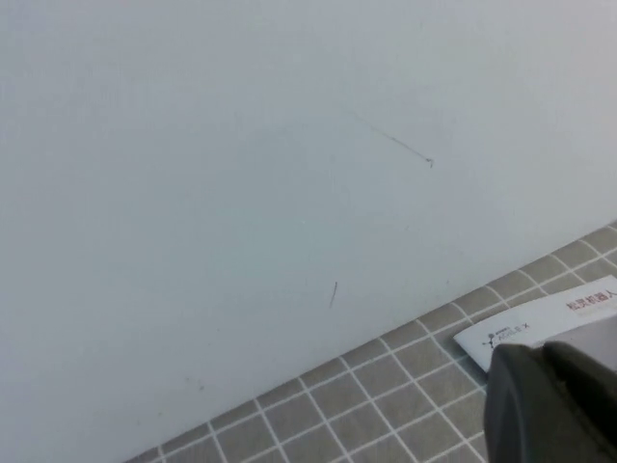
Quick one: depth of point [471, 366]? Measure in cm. 56.4 cm
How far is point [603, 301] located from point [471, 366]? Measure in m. 0.165 m
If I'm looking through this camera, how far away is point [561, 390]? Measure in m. 0.091 m
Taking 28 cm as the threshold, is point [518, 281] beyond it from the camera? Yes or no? Yes
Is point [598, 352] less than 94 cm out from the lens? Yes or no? Yes
